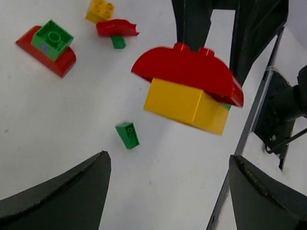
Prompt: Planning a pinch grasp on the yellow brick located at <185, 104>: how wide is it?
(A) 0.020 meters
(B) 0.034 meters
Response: A

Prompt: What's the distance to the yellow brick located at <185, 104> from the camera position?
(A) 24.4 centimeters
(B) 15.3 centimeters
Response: B

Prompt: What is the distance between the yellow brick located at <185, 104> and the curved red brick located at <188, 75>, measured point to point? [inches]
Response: 0.6 inches

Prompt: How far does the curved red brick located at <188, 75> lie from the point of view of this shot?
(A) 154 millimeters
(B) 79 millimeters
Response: A

